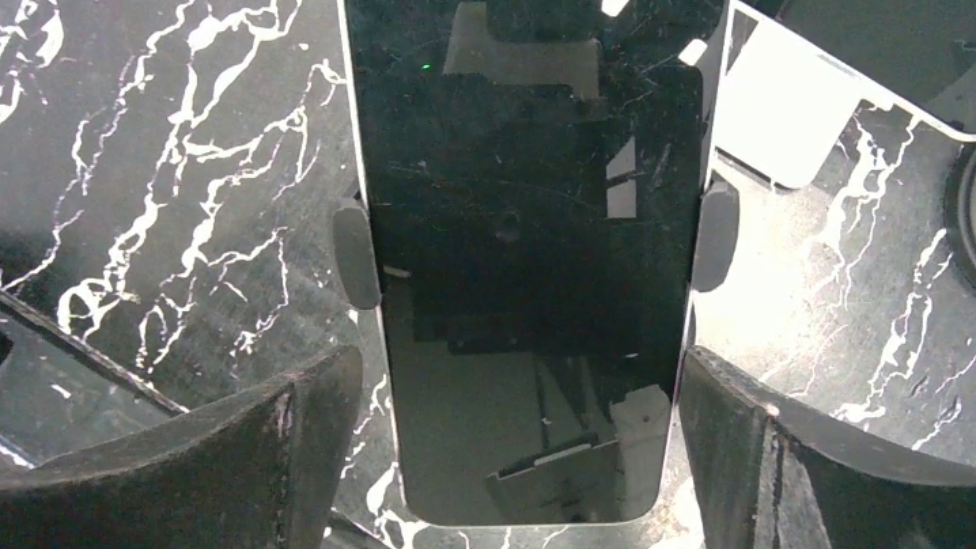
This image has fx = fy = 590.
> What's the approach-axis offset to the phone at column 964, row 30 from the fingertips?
Around 5.4 in
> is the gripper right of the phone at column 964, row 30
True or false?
False
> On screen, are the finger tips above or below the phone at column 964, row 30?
Below
